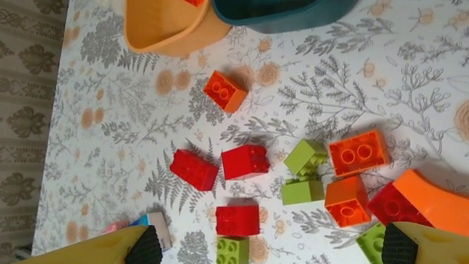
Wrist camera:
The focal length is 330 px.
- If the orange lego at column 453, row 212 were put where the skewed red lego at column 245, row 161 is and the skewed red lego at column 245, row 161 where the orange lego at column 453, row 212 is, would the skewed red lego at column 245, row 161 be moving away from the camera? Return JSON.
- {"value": "no"}
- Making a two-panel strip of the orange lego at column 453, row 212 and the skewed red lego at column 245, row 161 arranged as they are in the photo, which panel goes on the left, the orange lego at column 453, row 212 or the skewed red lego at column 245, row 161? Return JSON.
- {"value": "the skewed red lego"}
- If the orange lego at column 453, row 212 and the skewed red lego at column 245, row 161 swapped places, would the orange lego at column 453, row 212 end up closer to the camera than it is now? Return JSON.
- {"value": "no"}
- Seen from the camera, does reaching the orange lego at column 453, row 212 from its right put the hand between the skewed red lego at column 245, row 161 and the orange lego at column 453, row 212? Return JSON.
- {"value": "no"}
